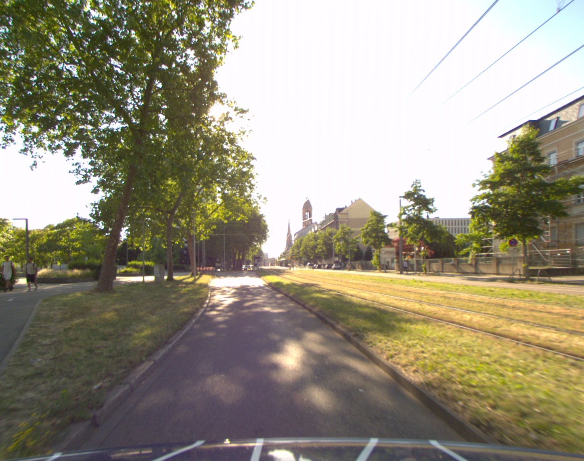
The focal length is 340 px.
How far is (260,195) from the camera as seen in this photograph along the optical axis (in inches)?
1600

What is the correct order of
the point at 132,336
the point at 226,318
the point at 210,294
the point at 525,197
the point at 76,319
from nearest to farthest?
the point at 132,336 < the point at 76,319 < the point at 226,318 < the point at 210,294 < the point at 525,197

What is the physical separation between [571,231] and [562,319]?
37.4 meters

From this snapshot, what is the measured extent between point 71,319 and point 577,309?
1465cm

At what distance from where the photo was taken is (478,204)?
26439 mm

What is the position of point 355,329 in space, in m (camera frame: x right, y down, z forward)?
(1.38, 2.22, 7.41)

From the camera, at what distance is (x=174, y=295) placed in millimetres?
16160

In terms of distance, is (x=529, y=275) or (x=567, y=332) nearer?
(x=567, y=332)

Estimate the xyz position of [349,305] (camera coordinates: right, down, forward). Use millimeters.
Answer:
(1867, 2525, 11246)

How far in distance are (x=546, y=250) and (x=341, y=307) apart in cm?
4074

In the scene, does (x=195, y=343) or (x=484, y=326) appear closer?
(x=195, y=343)

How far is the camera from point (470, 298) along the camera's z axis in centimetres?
1335

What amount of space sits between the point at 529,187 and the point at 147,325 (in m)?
27.1

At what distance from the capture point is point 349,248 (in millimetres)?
76769

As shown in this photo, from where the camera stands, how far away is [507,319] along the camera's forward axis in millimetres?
8646

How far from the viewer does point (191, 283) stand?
25647 mm

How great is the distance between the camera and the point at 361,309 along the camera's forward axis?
10.2 meters

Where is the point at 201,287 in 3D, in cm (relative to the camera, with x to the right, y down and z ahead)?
(-628, 395, 2223)

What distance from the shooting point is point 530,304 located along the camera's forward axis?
11.8m

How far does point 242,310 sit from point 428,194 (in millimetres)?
35208

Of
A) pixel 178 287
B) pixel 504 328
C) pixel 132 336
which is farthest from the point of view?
pixel 178 287

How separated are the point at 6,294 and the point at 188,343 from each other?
1397cm

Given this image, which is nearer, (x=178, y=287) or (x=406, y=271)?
(x=178, y=287)
